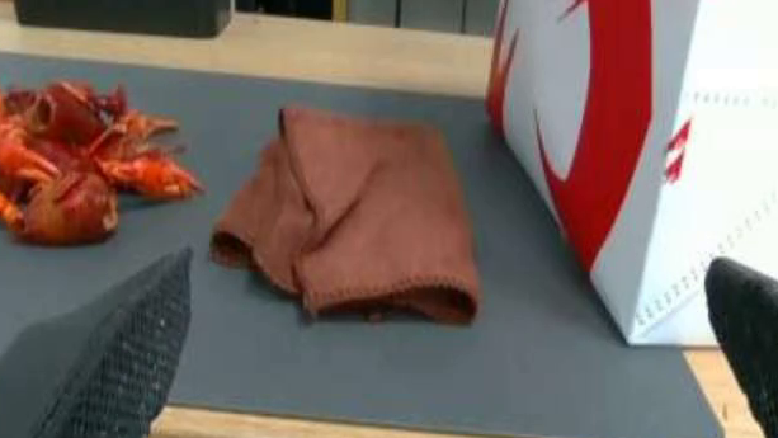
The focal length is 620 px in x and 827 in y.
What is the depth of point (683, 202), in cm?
27.5
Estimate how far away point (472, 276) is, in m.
0.30
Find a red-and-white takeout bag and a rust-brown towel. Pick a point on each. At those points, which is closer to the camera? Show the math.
Red-and-white takeout bag: at (749, 39), depth ≈ 25.1 cm
Rust-brown towel: at (354, 217), depth ≈ 33.5 cm
Depths: 25.1 < 33.5
Closer: red-and-white takeout bag
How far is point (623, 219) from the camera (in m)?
0.30
